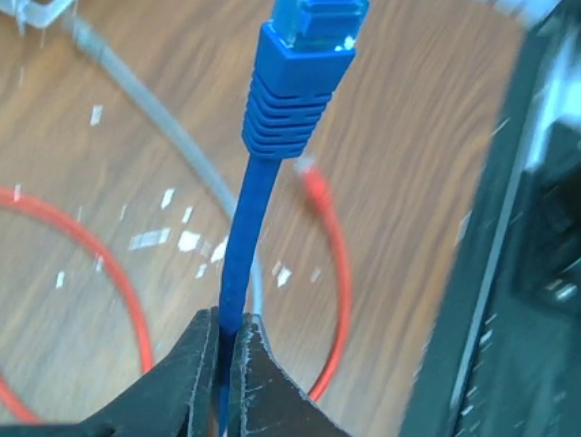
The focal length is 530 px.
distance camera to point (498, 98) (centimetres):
51.8
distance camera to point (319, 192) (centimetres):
39.0
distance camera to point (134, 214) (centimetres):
35.6
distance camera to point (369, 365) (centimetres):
35.5
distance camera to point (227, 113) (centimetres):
41.8
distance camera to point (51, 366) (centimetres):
29.7
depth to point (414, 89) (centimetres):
49.1
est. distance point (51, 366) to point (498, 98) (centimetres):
44.9
